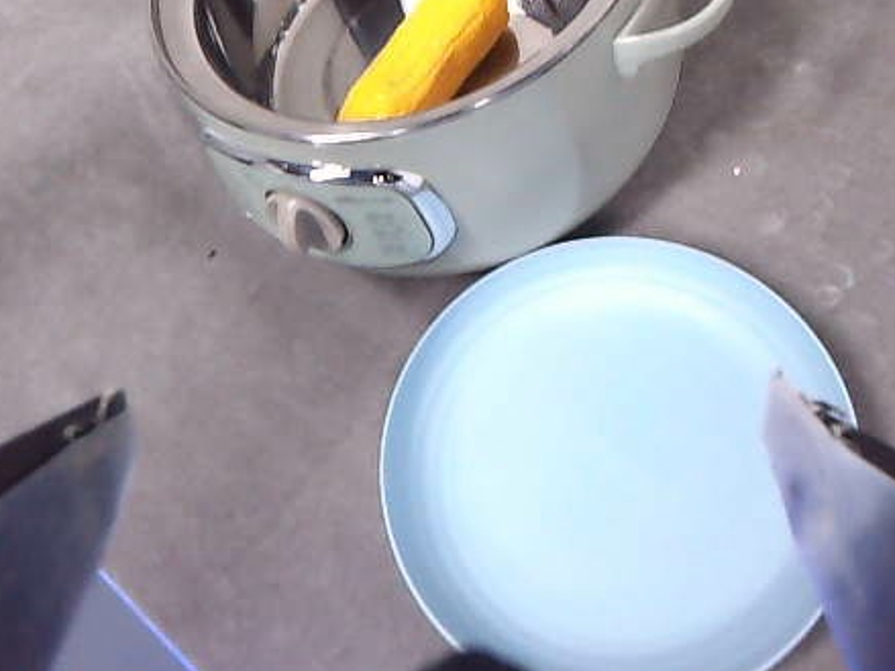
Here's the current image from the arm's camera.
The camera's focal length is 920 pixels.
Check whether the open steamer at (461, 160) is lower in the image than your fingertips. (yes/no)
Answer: no
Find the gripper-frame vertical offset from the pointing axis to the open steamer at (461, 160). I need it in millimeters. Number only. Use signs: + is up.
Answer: -33
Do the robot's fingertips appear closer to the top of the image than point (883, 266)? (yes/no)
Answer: no
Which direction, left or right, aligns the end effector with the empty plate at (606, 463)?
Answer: right
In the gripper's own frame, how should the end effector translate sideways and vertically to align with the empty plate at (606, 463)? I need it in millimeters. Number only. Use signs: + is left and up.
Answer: -65, -165
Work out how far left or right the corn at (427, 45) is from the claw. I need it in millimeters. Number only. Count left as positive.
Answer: 14
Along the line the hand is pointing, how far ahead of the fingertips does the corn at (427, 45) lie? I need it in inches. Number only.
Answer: 13.0
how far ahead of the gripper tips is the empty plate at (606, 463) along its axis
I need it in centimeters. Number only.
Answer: 22.3
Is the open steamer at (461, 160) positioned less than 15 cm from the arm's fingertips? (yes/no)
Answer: no
